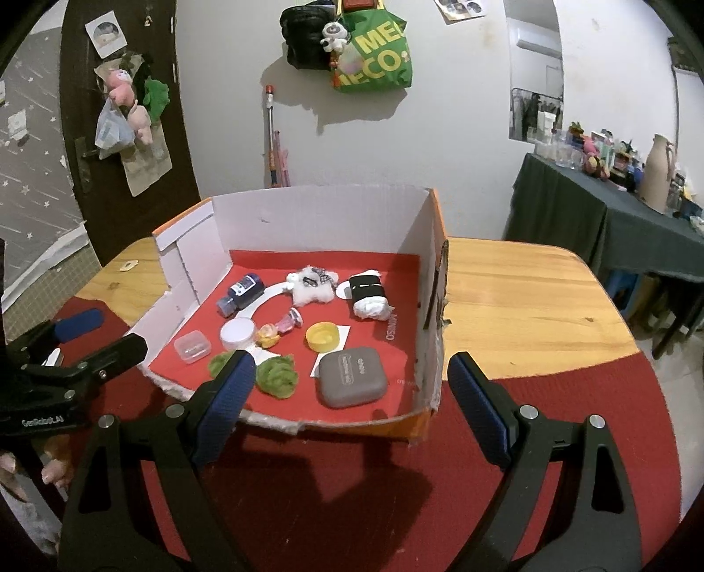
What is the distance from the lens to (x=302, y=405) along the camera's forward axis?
19.9cm

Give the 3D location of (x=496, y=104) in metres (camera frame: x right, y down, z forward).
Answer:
(0.753, -0.935, 1.018)

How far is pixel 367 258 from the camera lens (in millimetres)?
336

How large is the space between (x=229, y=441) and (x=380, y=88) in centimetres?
132.6

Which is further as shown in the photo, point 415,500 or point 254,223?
point 254,223

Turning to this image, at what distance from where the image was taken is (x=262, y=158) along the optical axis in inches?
55.22

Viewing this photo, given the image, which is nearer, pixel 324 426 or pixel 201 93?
pixel 324 426

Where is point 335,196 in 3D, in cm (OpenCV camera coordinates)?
(-1.6, -10.4, 30.2)

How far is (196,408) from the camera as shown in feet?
0.230

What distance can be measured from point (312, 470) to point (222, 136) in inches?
68.48

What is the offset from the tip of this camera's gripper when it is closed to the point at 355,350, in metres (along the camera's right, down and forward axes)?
(0.004, 0.013, 0.086)

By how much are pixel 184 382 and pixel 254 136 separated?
1514 millimetres

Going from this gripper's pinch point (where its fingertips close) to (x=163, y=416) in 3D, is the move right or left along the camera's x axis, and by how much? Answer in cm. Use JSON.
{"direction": "left", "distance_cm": 5.9}

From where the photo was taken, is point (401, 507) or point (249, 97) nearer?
point (401, 507)

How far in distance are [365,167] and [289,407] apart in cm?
137.7

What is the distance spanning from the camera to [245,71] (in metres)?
1.077

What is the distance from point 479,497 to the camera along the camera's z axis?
0.419 feet

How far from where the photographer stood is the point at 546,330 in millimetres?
244

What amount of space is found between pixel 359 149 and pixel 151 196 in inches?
49.38

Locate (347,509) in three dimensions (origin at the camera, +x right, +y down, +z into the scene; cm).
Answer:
(-0.1, 14.3, 13.6)

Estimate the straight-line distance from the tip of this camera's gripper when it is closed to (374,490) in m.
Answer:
0.100

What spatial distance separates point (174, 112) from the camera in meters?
1.217

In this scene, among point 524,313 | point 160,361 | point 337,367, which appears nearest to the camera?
point 337,367

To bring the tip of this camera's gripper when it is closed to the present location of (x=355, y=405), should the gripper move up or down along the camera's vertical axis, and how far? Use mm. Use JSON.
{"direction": "down", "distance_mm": 52}

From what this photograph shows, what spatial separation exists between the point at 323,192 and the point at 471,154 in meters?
1.275

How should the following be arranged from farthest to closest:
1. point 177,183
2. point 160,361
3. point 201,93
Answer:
point 177,183
point 201,93
point 160,361

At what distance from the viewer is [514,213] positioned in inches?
43.41
